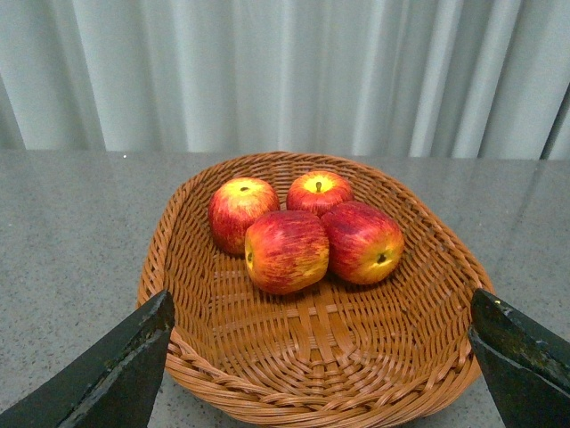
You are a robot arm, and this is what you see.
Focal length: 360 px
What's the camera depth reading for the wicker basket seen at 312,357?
24.9 cm

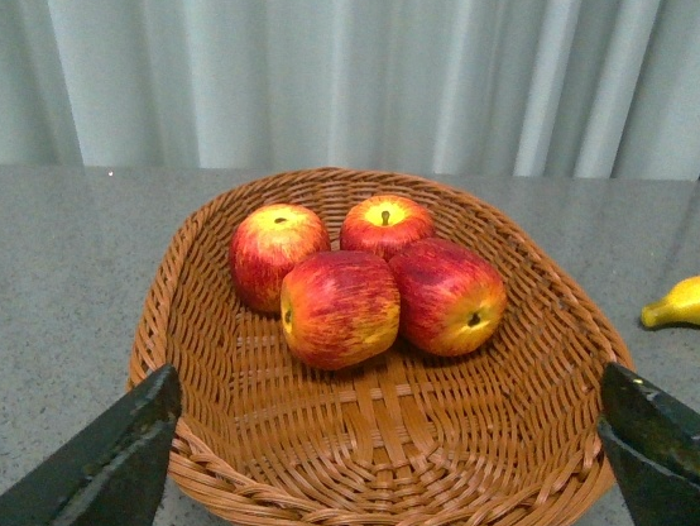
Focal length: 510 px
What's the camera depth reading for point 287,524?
16.0 cm

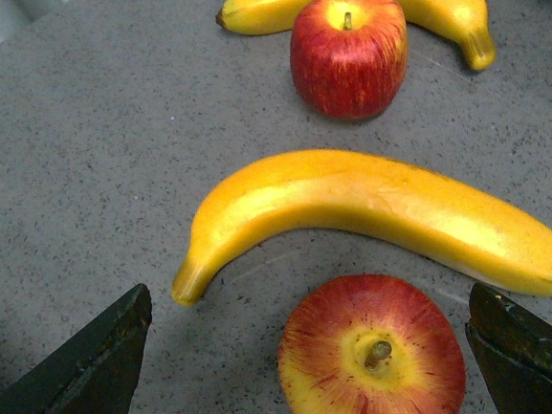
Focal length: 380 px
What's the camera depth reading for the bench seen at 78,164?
26.0 cm

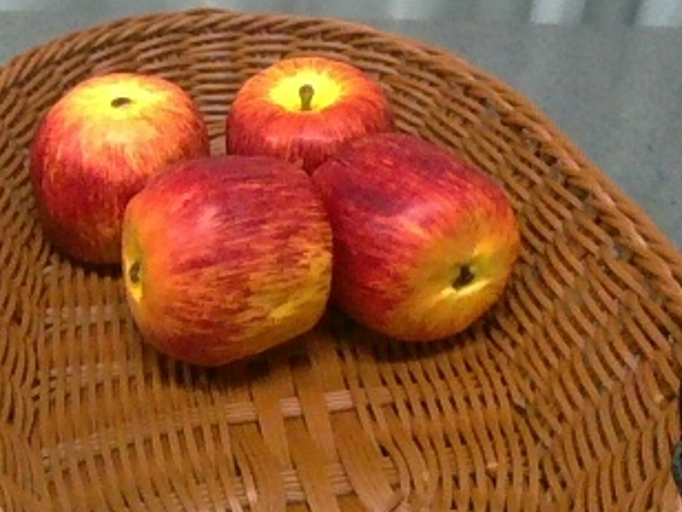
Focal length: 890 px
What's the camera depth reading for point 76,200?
31.0 cm

